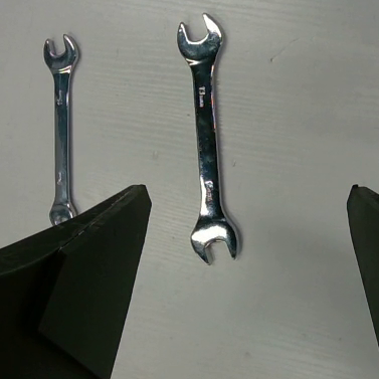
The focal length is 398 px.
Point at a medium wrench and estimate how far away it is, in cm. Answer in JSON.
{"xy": [206, 136], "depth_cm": 25.0}
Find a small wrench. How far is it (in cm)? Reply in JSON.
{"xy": [60, 126], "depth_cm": 27.1}
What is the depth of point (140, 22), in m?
0.251
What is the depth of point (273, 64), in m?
0.237
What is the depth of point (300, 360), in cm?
25.6
